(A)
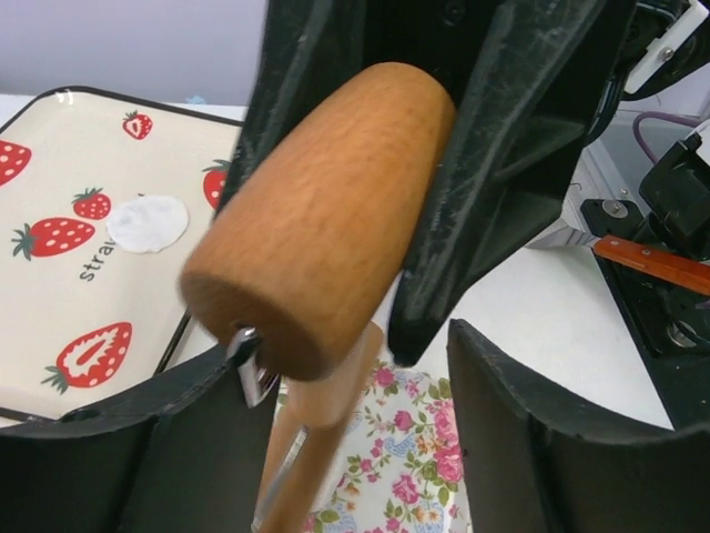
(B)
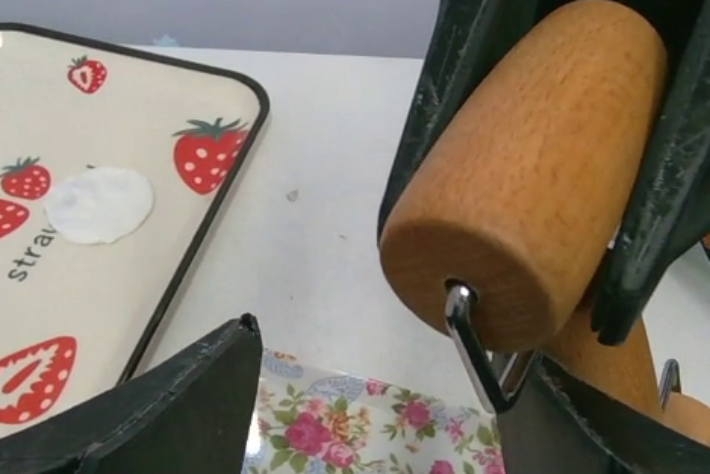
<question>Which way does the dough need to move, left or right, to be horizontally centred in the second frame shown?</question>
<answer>right</answer>
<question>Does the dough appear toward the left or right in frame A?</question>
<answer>left</answer>
